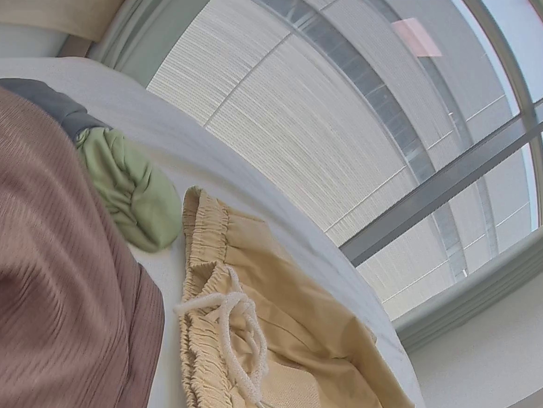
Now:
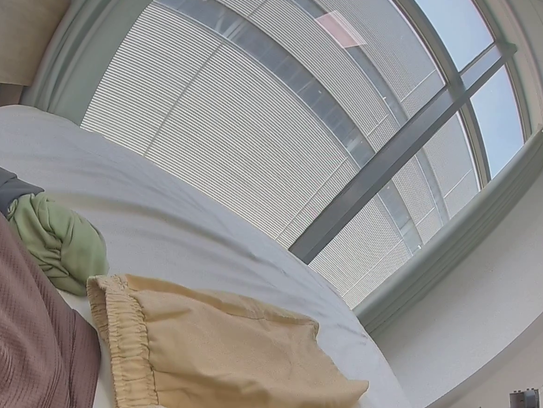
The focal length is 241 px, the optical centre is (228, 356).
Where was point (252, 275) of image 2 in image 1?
[309, 268]
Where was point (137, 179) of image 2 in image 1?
[202, 148]
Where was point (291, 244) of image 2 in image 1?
[340, 244]
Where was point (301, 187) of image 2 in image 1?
[359, 188]
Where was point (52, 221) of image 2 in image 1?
[127, 160]
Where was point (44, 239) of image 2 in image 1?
[115, 178]
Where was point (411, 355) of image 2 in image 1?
[440, 381]
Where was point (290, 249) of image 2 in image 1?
[341, 249]
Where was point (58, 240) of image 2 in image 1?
[132, 182]
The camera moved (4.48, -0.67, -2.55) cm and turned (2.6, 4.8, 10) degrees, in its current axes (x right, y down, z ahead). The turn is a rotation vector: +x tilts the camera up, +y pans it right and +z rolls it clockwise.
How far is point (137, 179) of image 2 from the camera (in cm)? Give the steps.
In image 1: (202, 148)
Lens distortion: too large to triangulate
Depth: about 50.6 cm
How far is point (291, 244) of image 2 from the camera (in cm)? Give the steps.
In image 1: (340, 244)
Lens distortion: too large to triangulate
Depth: about 144.4 cm
